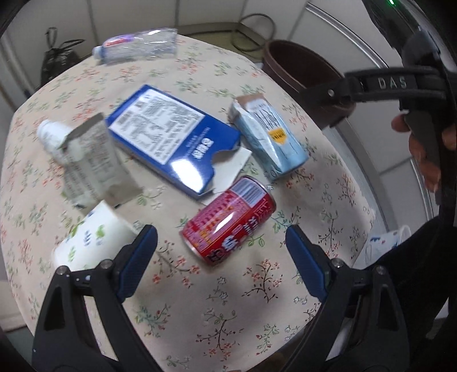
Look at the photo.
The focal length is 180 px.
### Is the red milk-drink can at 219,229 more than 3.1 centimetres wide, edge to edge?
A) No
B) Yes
B)

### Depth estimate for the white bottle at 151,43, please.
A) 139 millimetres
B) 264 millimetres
B)

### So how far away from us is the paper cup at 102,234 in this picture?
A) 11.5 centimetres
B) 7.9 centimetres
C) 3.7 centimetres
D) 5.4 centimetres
A)

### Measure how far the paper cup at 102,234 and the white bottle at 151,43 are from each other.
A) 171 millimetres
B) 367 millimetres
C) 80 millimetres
B)

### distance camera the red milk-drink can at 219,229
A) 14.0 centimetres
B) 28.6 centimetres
A)

